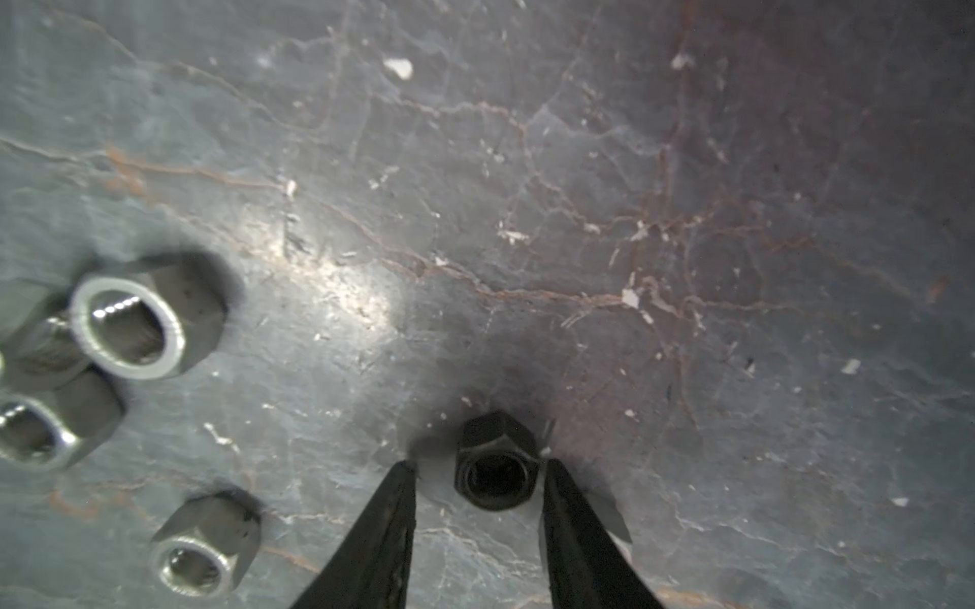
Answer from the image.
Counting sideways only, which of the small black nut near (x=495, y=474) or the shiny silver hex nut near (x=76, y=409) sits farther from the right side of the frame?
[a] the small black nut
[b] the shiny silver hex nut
[b] the shiny silver hex nut
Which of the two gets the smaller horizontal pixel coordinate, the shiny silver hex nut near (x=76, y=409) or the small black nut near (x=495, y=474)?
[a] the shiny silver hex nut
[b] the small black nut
[a] the shiny silver hex nut
